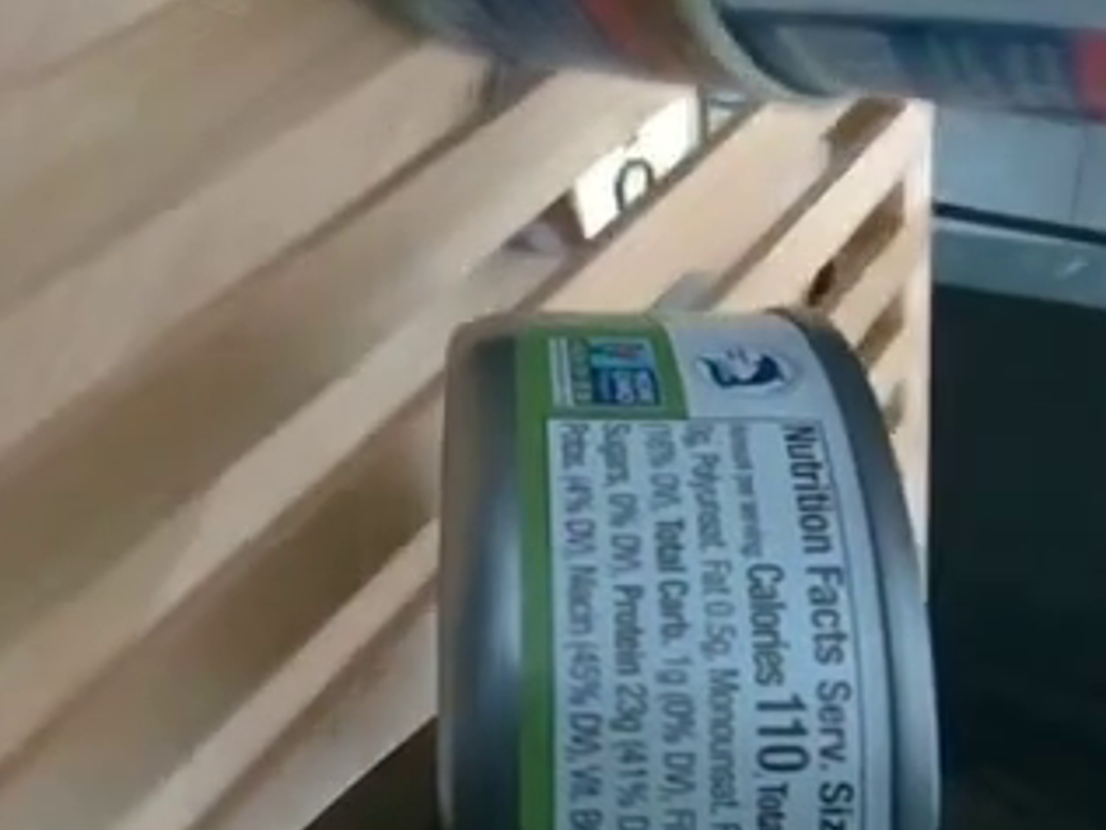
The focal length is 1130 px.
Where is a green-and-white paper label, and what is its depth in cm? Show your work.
Location: (687, 754)
Edges: (523, 745), (890, 745)
Span in pixels = 890 - 523 = 367 px
True span ~ 2.5 cm
Depth = focal length * true span / span in pixels = 1130 * 2.5 / 367 = 7.7 cm
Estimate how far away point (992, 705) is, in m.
1.304
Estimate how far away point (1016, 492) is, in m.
1.351
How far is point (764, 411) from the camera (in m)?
0.086
